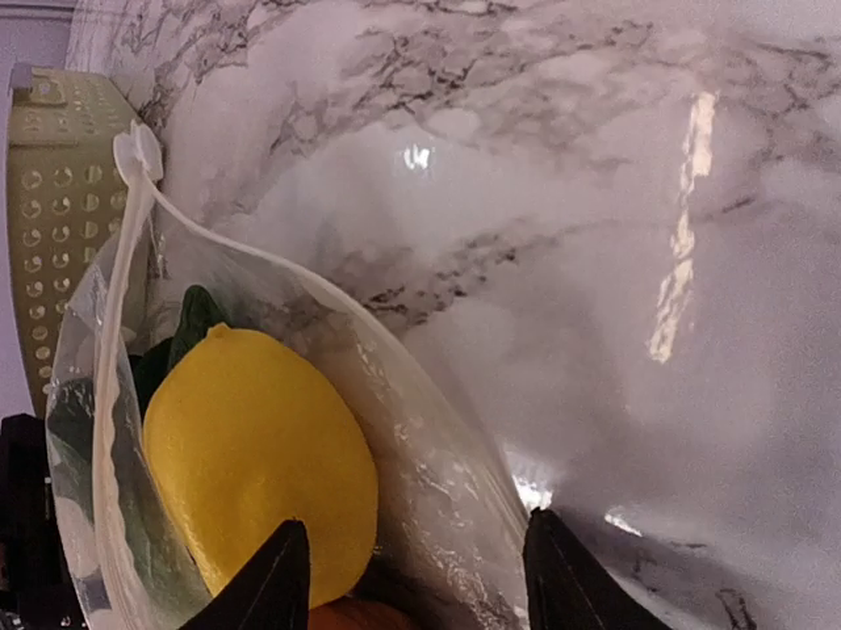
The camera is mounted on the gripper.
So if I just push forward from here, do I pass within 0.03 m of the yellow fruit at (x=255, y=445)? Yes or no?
No.
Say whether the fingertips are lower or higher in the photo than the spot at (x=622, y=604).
Higher.
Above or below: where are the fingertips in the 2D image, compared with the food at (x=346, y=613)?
Above.
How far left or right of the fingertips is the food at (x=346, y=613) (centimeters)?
2.0 cm to the left.
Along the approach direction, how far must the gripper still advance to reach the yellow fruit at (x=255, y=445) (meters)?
0.017 m.
